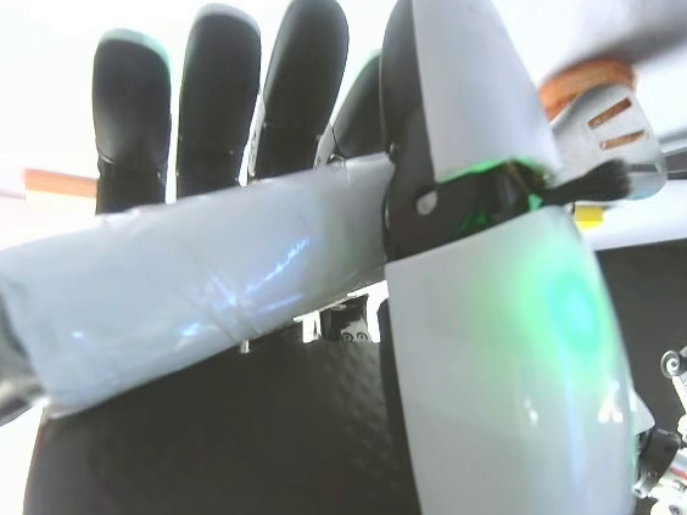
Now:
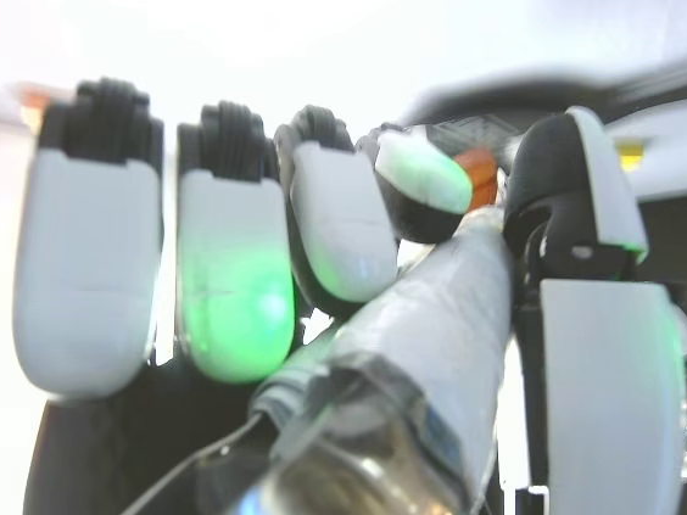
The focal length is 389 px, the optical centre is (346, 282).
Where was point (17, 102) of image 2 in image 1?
[21, 185]
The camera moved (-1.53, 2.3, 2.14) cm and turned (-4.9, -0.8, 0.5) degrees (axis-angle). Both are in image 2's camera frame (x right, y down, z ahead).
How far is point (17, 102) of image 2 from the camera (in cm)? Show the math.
Match in image 1: (21, 185)
Lens distortion: too large to triangulate
Depth ≈ 21.4 cm
